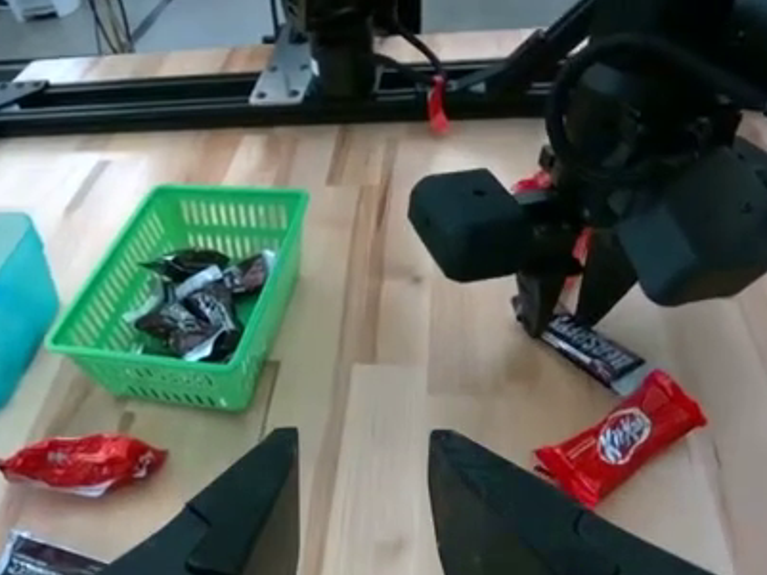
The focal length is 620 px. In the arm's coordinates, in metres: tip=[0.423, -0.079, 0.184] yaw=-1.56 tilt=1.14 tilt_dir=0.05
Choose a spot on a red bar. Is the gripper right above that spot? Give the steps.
Red bar: at (618, 436)
Going straight down, the gripper lands: below the picture
Error right in the picture ≈ 0.124 m
Error up in the picture ≈ 0.117 m
Picture right, in the arm's axes = (cos(yaw), sin(yaw)) = (cos(-1.56), sin(-1.56)) = (0.011, -1.000)
Picture up, in the arm's axes = (-sin(yaw), cos(yaw)) = (1.000, 0.011)
Move = error right · picture right + error up · picture up = 0.124 · (0.011, -1.000) + 0.117 · (1.000, 0.011) = (0.118, -0.123) m
New position = tip + move = (0.423, -0.079) + (0.118, -0.123) = (0.541, -0.202) m
Distance to move = √(0.118² + (-0.123)²) = 0.170 m
Lined up (within 0.02 m)? 0.170 ≥ 0.02, so no
